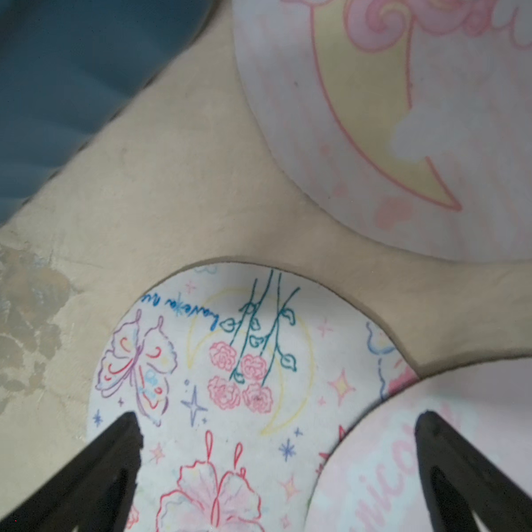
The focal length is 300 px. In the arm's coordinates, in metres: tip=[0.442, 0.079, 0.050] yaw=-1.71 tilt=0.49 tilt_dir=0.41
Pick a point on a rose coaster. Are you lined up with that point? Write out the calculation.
Rose coaster: pixel (246, 364)
Going straight down, the gripper lands at: (300, 389)
Offset right in the picture ≈ -0.024 m
Offset up in the picture ≈ 0.007 m
Picture right, in the arm's axes = (cos(yaw), sin(yaw)) = (cos(-1.71), sin(-1.71)) = (-0.139, -0.990)
Picture up, in the arm's axes = (-sin(yaw), cos(yaw)) = (0.990, -0.139)
Move = offset right * picture right + offset up * picture up = -0.024 * (-0.139, -0.990) + 0.007 * (0.990, -0.139) = (0.010, 0.023) m
New position = tip + move = (0.442, 0.079) + (0.010, 0.023) = (0.452, 0.102) m
Length of the move = sqrt(0.010^2 + 0.023^2) = 0.025 m
Lined up (within 0.02 m)? 0.025 >= 0.02, so no
